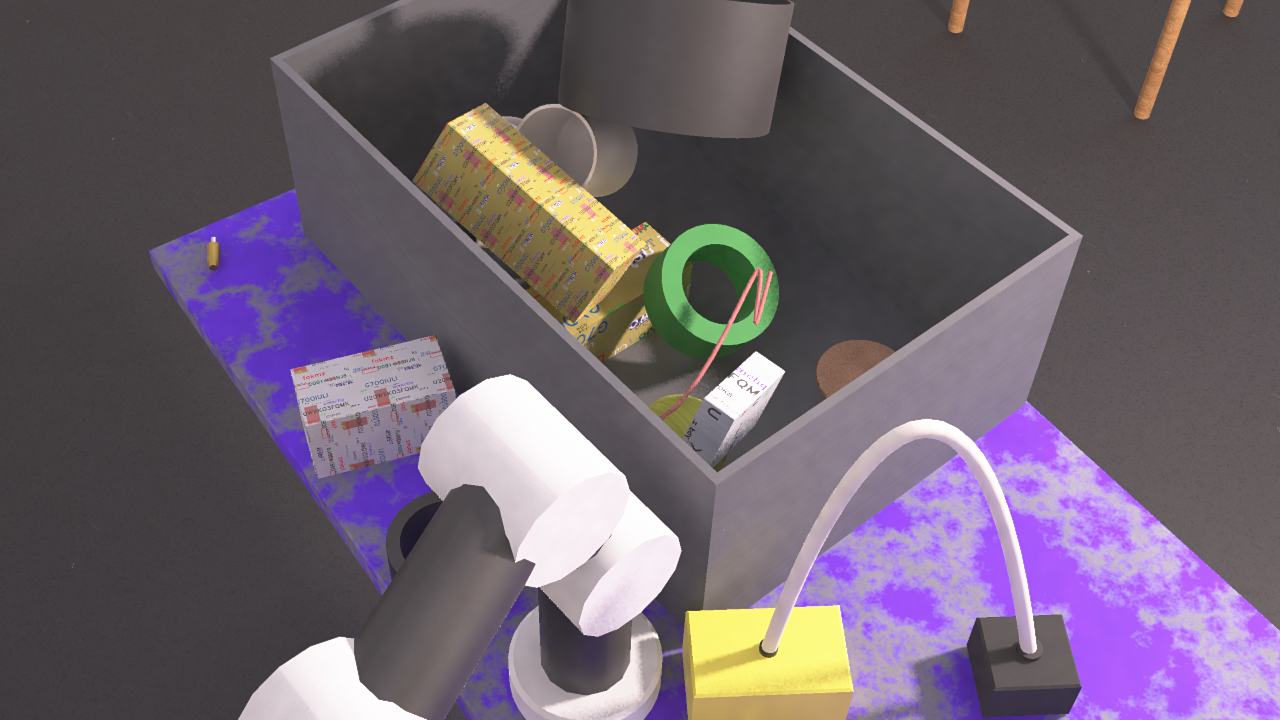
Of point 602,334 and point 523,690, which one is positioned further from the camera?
point 602,334

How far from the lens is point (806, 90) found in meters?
1.449

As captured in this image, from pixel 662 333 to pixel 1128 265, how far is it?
1.342m

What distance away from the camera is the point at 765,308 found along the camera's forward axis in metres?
1.403

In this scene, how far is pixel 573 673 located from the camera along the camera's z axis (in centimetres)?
116.7

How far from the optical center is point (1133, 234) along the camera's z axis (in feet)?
8.358

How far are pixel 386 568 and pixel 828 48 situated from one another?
70.90 inches

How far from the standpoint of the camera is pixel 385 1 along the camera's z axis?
2898 millimetres

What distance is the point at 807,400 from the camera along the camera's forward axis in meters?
1.426

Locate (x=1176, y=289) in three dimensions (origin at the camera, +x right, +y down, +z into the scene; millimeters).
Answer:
(853, -112, 2469)

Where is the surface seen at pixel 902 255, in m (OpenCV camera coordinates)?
(0.246, -0.098, 1.456)

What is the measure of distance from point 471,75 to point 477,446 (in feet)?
2.305

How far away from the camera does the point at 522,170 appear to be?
1.344 meters

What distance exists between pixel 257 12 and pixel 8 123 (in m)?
0.491

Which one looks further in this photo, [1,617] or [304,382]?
[1,617]

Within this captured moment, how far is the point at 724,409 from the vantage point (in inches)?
48.12

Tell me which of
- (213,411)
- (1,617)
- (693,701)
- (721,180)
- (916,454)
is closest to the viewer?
(693,701)
